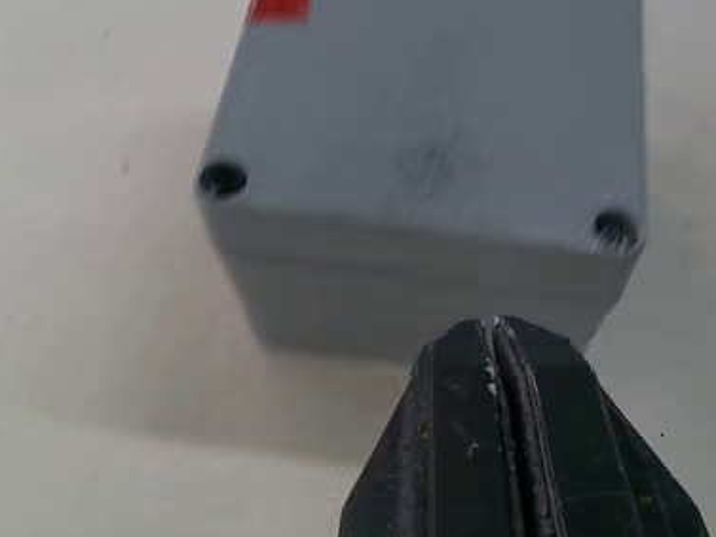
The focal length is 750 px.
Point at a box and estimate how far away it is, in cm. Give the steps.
Position in the image: (424, 160)
Opposite edges: (218, 109), (644, 159)
Apparent size = sqrt((644 - 218)**2 + (159 - 109)**2) = 429 px
True size ~ 7.0 cm
Distance from the camera = focal length * true size / apparent size = 750 * 7.0 / 429 = 12.2 cm
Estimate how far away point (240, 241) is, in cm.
12.4
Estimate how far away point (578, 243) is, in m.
0.114
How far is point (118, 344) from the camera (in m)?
0.164
